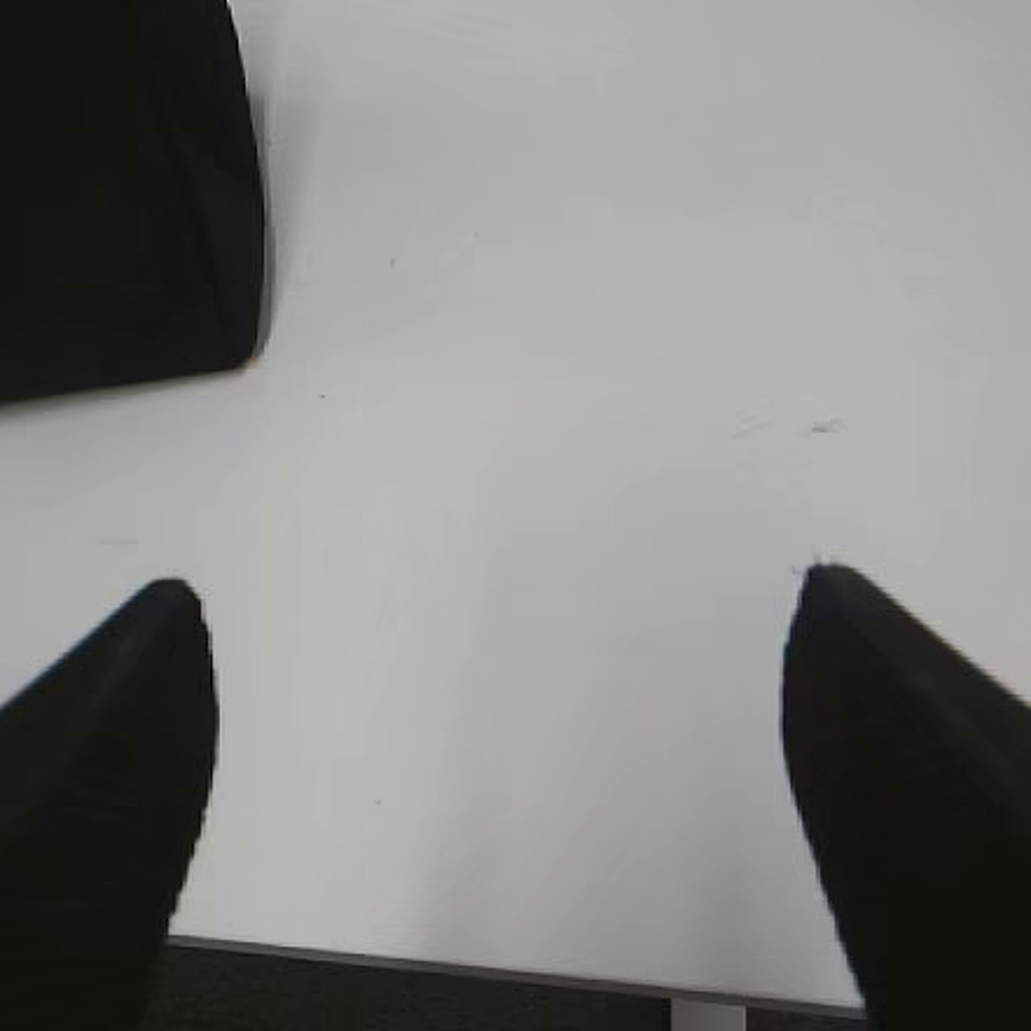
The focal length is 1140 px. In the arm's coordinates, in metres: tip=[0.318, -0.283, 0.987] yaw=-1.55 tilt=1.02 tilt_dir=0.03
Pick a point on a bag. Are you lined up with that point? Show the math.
Bag: at (71, 169)
Where the gripper would land if lowered straight down: (499, 985)
Offset right in the image ≈ -0.125 m
Offset up in the image ≈ 0.207 m
Image right, in the arm's axes = (cos(yaw), sin(yaw)) = (cos(-1.55), sin(-1.55)) = (0.021, -1.000)
Image up, in the arm's axes = (-sin(yaw), cos(yaw)) = (1.000, 0.021)
Move = offset right × image right + offset up × image up = -0.125 × (0.021, -1.000) + 0.207 × (1.000, 0.021) = (0.204, 0.129) m
Goal = tip + move = (0.318, -0.283) + (0.204, 0.129) = (0.522, -0.154) m
Distance to move = √(0.204² + 0.129²) = 0.241 m
Lined up (within 0.02 m)? 0.241 ≥ 0.02, so no
